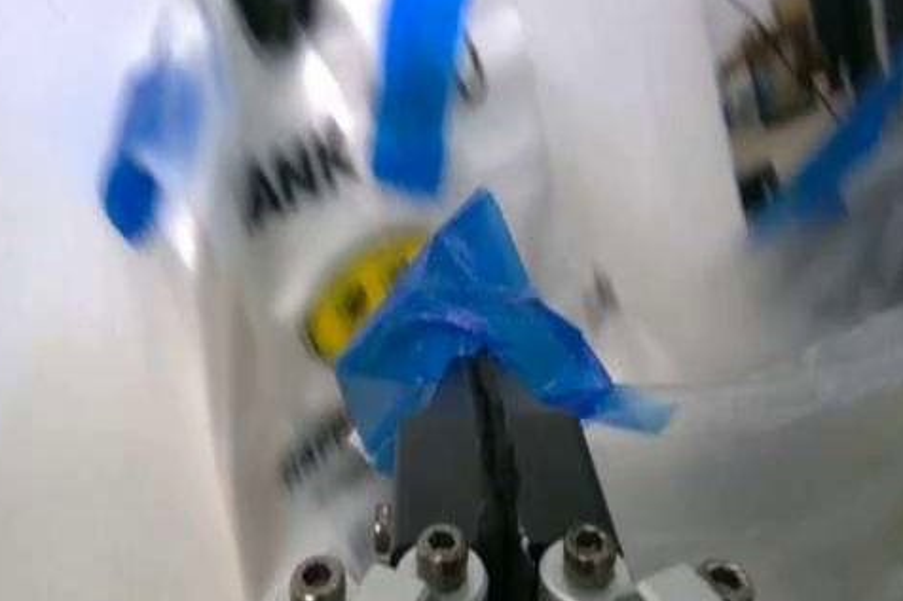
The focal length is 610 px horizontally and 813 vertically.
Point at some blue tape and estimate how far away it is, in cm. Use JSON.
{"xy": [403, 76], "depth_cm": 41.0}
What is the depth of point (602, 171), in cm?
59.2
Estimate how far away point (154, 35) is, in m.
0.384
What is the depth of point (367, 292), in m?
0.431
